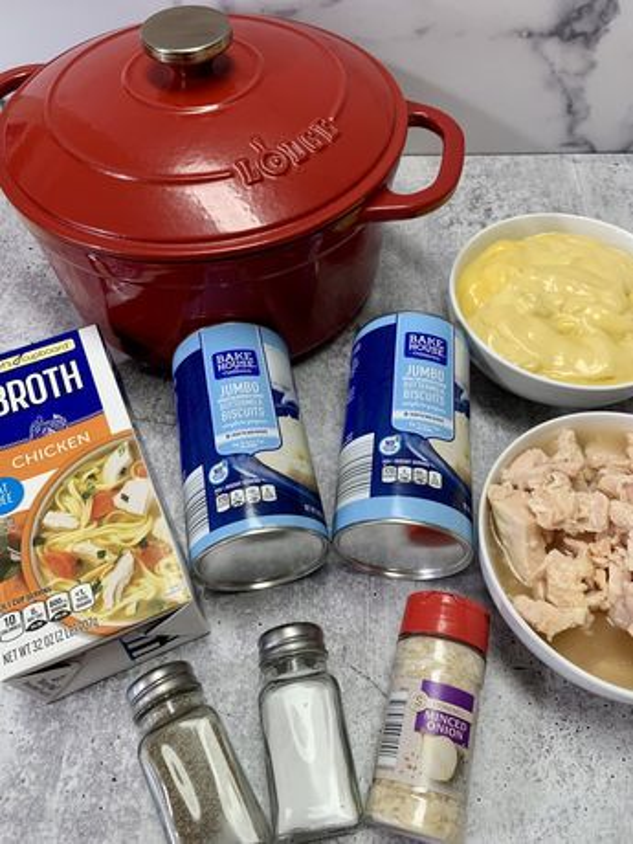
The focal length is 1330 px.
Prompt: length the chunk of chicken seen at [518, 531] please
A) 30mm
B) 50mm
C) 18mm
Response: B

Prompt: If you measured the red cap on spice jar with a tape, what would you get along its longest side?
A) 74mm
B) 41mm
Response: B

Prompt: What's the biggest dimension of the metal shaker lid seen at [160, 685]?
A) 16mm
B) 4mm
C) 8mm
D) 34mm
Response: D

